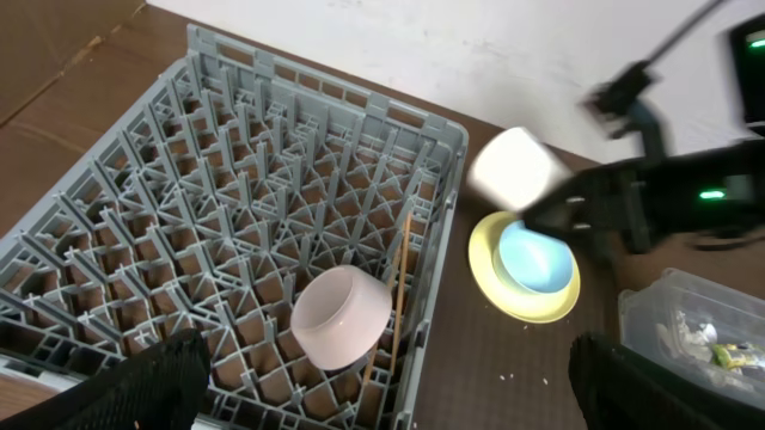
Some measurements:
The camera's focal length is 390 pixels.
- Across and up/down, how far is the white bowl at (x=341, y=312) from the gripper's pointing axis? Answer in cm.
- 4.4 cm to the left, 19.0 cm down
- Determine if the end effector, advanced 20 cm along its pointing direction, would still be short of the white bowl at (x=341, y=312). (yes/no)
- Yes
